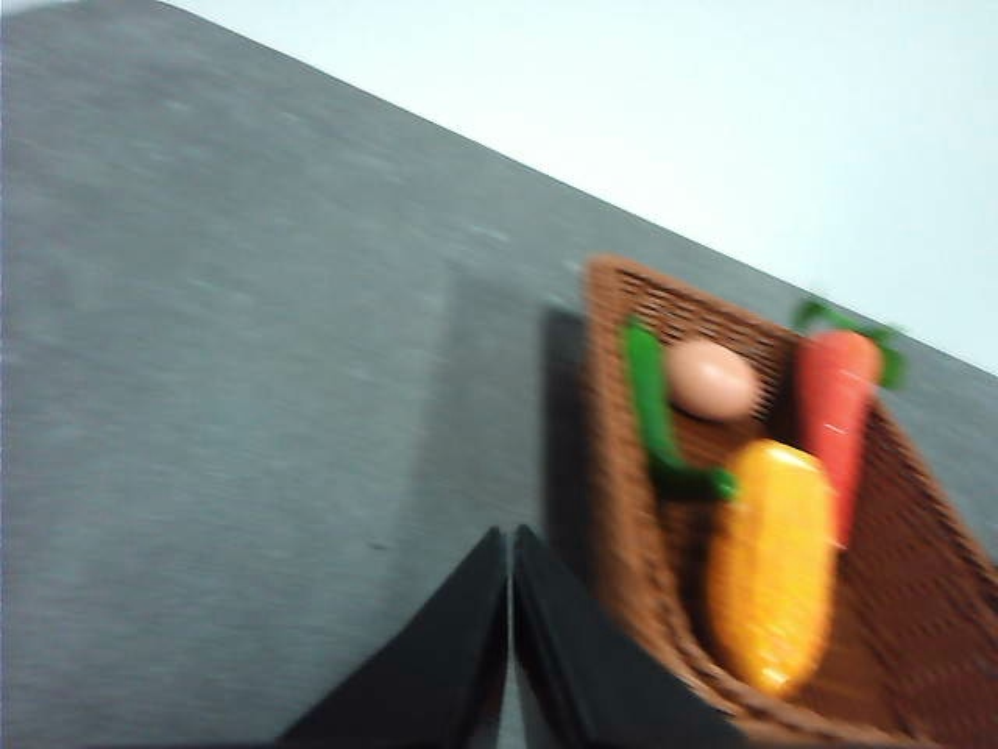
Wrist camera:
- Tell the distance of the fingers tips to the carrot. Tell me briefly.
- 32.0cm away.
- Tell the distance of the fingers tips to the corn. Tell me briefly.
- 17.5cm away.
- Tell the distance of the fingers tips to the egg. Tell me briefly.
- 29.5cm away.
